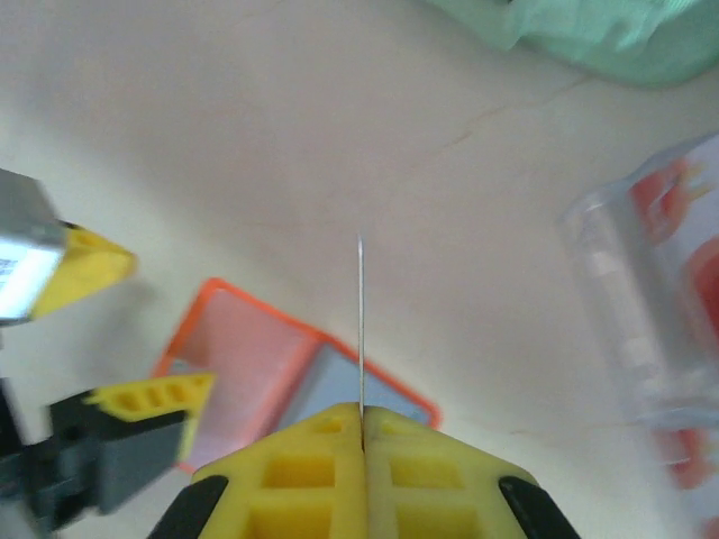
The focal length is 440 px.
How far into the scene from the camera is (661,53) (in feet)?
0.620

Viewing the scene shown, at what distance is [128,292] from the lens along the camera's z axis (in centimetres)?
30.4

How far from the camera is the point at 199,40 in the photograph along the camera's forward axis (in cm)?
31.7

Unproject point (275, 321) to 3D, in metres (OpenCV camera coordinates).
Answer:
(-0.048, 0.031, 0.263)

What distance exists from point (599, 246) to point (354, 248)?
125mm

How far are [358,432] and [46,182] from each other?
0.382 m

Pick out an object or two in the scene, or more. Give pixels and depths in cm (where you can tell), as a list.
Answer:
- open card holder [281,371]: 25.6 cm
- clear tray [657,303]
- mint-green case [584,39]: 19.5 cm

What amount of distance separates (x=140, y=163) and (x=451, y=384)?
0.263 metres

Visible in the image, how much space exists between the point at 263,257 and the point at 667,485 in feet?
0.760

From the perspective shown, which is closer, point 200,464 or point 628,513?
point 628,513

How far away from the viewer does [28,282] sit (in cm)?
14.9

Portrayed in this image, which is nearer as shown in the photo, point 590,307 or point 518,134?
point 590,307

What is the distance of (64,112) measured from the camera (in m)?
0.355

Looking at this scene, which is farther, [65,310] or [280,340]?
[65,310]

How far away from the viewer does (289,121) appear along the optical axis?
280 millimetres

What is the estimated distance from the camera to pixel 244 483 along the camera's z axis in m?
0.062

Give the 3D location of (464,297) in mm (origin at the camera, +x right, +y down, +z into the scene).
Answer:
(55, 14, 228)

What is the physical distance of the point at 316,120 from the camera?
274 mm
